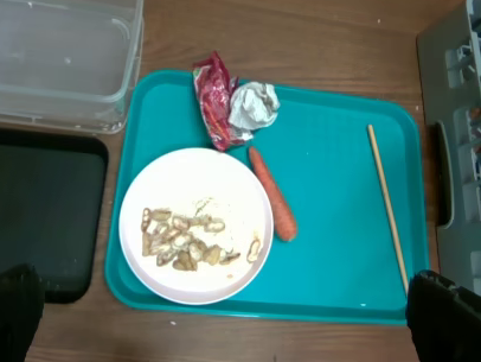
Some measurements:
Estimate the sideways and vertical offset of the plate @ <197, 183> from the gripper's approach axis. Left by 3.7 centimeters, down by 18.2 centimeters.
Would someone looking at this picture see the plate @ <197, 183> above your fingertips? Yes.
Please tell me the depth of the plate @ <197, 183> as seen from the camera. 49.1 centimeters.
